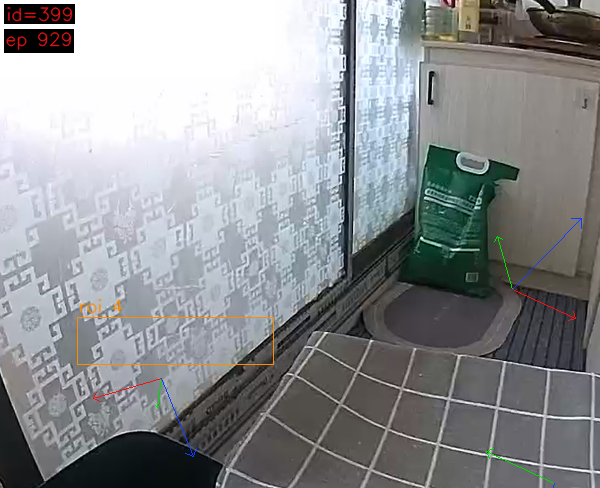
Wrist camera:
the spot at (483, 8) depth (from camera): 145 centimetres.
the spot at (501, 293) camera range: 148 centimetres.
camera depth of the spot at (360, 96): 129 centimetres.
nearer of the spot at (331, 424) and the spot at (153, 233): The spot at (331, 424).
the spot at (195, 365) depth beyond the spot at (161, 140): 13 centimetres.
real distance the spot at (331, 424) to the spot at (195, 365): 57 centimetres.
